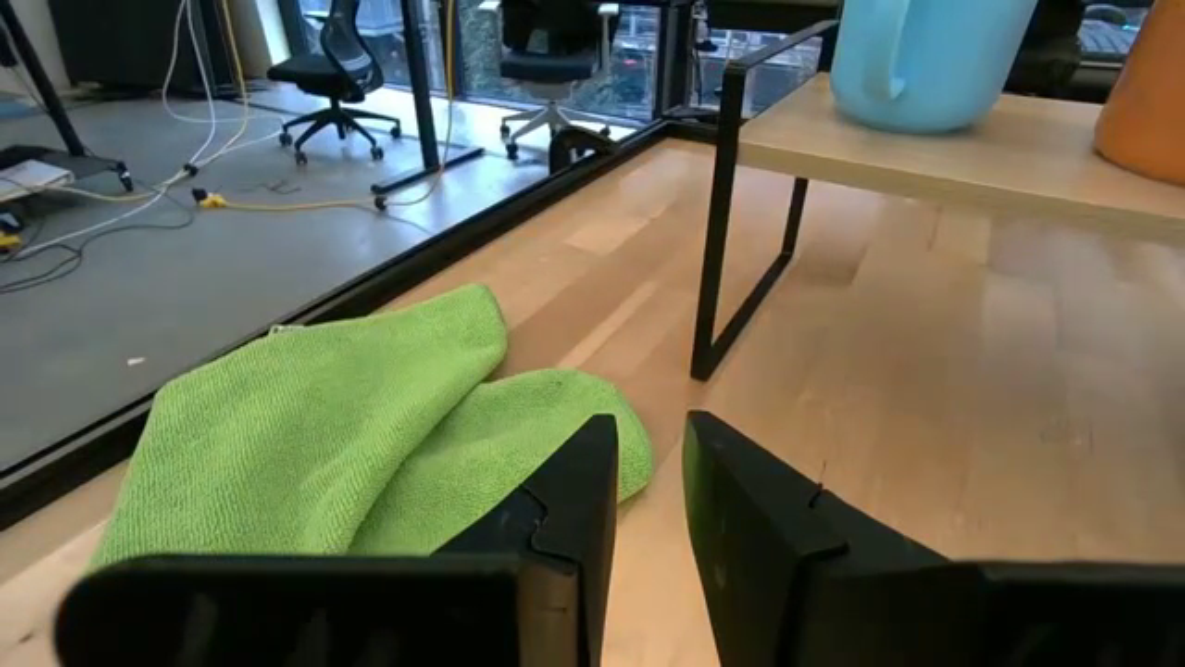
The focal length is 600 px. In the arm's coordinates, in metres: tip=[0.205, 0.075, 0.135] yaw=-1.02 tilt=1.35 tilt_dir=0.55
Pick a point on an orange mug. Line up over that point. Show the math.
Orange mug: pixel (1141, 121)
Spot straight below the gripper: below the image
Offset right in the image ≈ 0.225 m
Offset up in the image ≈ 0.188 m
Image right, in the arm's axes = (cos(yaw), sin(yaw)) = (cos(-1.02), sin(-1.02)) = (0.523, -0.852)
Image up, in the arm's axes = (-sin(yaw), cos(yaw)) = (0.852, 0.523)
Move = offset right × image right + offset up × image up = 0.225 × (0.523, -0.852) + 0.188 × (0.852, 0.523) = (0.278, -0.093) m
Target = tip + move = (0.205, 0.075) + (0.278, -0.093) = (0.483, -0.018) m
Length of the move = √(0.278² + (-0.093)²) = 0.293 m
Already lined up (within 0.02 m)? 0.293 ≥ 0.02, so no
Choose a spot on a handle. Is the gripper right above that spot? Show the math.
Handle: pixel (882, 82)
Spot straight below the gripper: below the image
Offset right in the image ≈ 0.117 m
Offset up in the image ≈ 0.209 m
Image right, in the arm's axes = (cos(yaw), sin(yaw)) = (cos(-1.02), sin(-1.02)) = (0.523, -0.852)
Image up, in the arm's axes = (-sin(yaw), cos(yaw)) = (0.852, 0.523)
Move = offset right × image right + offset up × image up = 0.117 × (0.523, -0.852) + 0.209 × (0.852, 0.523) = (0.239, 0.010) m
Target = tip + move = (0.205, 0.075) + (0.239, 0.010) = (0.444, 0.085) m
Length of the move = √(0.239² + 0.010²) = 0.239 m
Lined up (within 0.02 m)? 0.239 ≥ 0.02, so no
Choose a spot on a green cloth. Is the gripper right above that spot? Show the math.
Green cloth: pixel (336, 443)
Spot straight below the gripper: below the image
Offset right in the image ≈ -0.135 m
Offset up in the image ≈ 0.136 m
Image right, in the arm's axes = (cos(yaw), sin(yaw)) = (cos(-1.02), sin(-1.02)) = (0.523, -0.852)
Image up, in the arm's axes = (-sin(yaw), cos(yaw)) = (0.852, 0.523)
Move = offset right × image right + offset up × image up = -0.135 × (0.523, -0.852) + 0.136 × (0.852, 0.523) = (0.045, 0.186) m
Target = tip + move = (0.205, 0.075) + (0.045, 0.186) = (0.250, 0.261) m
Length of the move = √(0.045² + 0.186²) = 0.191 m
Lined up (within 0.02 m)? 0.191 ≥ 0.02, so no
